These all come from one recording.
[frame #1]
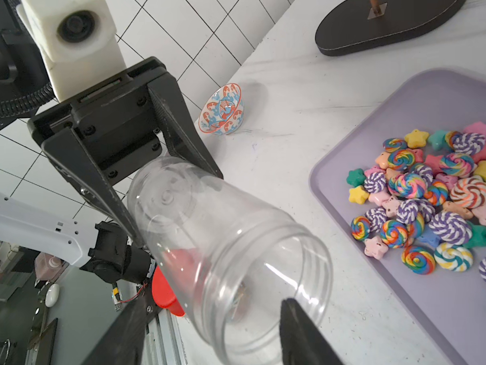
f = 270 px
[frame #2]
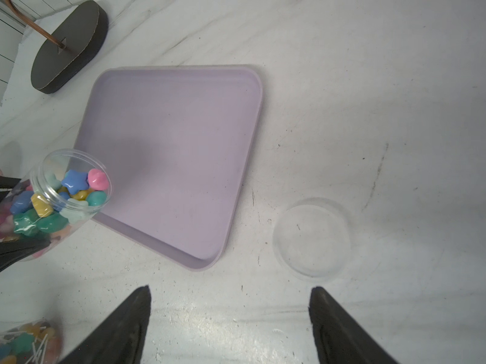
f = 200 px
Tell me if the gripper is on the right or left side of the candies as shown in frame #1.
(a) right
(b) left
b
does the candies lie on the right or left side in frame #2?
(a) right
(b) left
b
